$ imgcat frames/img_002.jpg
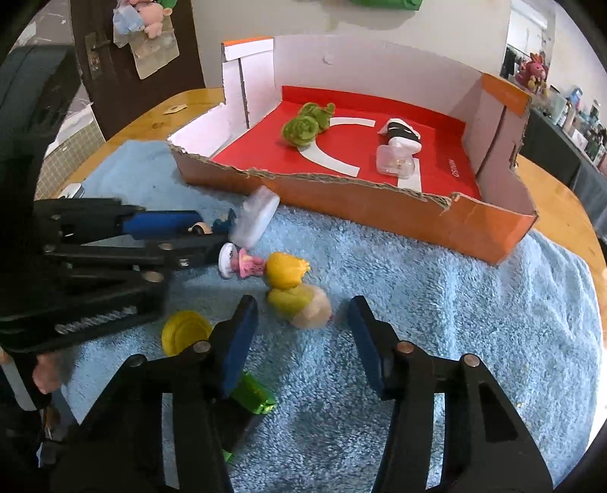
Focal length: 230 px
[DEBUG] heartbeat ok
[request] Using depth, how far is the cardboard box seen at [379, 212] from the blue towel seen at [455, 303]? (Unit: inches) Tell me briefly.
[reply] I get 2.9 in.
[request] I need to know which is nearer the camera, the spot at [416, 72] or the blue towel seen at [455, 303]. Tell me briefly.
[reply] The blue towel seen at [455, 303] is the nearer one.
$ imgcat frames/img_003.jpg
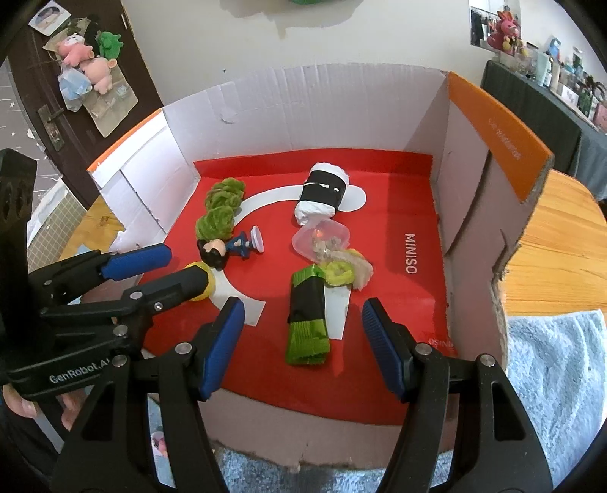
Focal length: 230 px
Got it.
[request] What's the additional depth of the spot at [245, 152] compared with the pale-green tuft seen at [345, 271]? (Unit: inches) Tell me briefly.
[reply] By about 3.3 in.
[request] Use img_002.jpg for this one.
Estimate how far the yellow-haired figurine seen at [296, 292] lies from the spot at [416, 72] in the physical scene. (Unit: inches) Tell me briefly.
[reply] 11.2 in or so.
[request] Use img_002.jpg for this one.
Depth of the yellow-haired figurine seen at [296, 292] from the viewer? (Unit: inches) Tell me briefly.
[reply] Around 4.5 in.
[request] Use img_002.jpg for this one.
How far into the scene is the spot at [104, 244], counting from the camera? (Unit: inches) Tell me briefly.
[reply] Roughly 6.1 in from the viewpoint.
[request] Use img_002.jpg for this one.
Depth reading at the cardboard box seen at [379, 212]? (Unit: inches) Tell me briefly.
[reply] It's roughly 5.2 in from the lens.
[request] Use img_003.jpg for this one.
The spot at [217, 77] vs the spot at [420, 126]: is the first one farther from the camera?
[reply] yes
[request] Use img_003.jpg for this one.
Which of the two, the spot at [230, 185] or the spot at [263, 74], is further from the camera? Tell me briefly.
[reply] The more distant is the spot at [230, 185].
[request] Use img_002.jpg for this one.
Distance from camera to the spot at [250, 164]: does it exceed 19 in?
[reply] no
